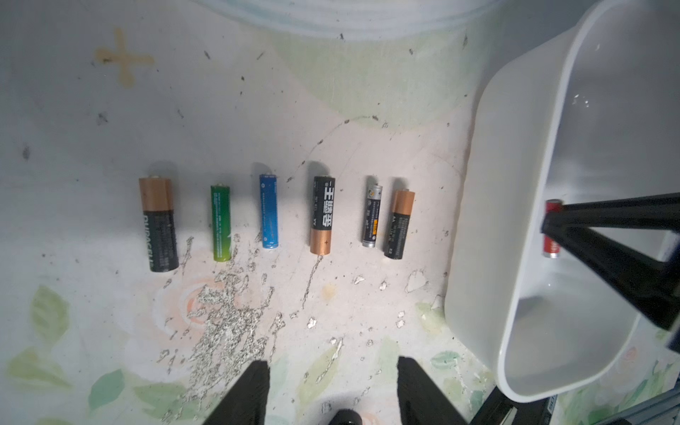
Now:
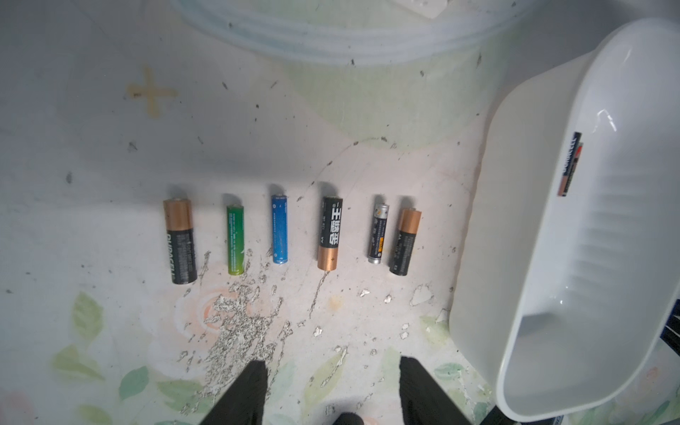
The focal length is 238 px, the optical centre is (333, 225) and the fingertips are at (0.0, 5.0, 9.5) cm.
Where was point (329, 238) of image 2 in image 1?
[322, 219]
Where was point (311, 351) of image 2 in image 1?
[305, 344]
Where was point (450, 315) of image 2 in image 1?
[445, 301]
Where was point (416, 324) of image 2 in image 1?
[412, 312]
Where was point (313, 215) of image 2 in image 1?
[304, 196]
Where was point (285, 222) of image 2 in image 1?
[275, 203]
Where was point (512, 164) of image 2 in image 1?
[502, 143]
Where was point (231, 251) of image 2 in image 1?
[217, 235]
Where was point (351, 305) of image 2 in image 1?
[346, 293]
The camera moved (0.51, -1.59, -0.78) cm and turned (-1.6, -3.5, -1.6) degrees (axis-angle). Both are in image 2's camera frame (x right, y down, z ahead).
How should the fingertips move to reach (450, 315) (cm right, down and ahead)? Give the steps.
Match in image 1: (445, 301)
Lens distortion: small, but non-square pixels can throw off triangulation
Depth ~ 20.8 cm
Right of the camera ~ 10.2 cm
Down from the camera ~ 7.3 cm
Offset = (right, down, depth) - fingertips = (10.2, 7.3, 20.8) - (0.0, 5.0, 9.5) = (10.2, 2.3, 11.3) cm
Would closing now pinch that exact spot? no
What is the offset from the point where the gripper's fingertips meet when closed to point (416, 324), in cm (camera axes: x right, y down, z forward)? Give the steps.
Match in image 1: (412, 312)
Lens distortion: small
With the camera's turn undone = (412, 312) rotated by (1.6, 3.5, 1.6) degrees = (425, 309)
Parallax in y = 309 - 324 = -15 px
Pixels from centre = 309 - 225 = 84 px
Depth = (focal length * move down - pixels from centre * move ahead) / parallax = (238 * (-1.59) - 84 * (-0.78)) / (-15) = (-378.42 - (-65.52)) / (-15) = -312.9 / (-15) = 20.9 cm
Right of the camera ~ 7.3 cm
Down from the camera ~ 8.1 cm
Offset = (right, down, depth) - fingertips = (7.3, 8.1, 20.9) - (0.0, 5.0, 9.5) = (7.3, 3.1, 11.4) cm
Would closing now pinch that exact spot? no
